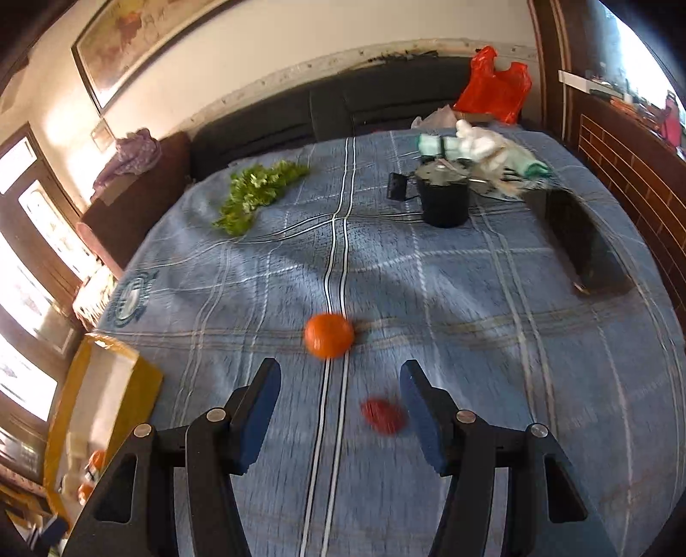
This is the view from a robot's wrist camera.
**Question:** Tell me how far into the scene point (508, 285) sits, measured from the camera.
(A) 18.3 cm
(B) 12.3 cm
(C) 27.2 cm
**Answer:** (A) 18.3 cm

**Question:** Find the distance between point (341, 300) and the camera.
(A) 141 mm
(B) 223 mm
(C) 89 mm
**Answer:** (B) 223 mm

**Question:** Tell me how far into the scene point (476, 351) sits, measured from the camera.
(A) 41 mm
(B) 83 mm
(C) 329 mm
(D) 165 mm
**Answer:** (D) 165 mm

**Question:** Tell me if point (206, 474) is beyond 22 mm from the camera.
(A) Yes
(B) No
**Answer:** (A) Yes

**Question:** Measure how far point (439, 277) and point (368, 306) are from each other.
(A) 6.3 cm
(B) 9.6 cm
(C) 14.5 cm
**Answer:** (A) 6.3 cm

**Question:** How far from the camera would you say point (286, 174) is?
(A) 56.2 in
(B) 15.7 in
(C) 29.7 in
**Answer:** (B) 15.7 in

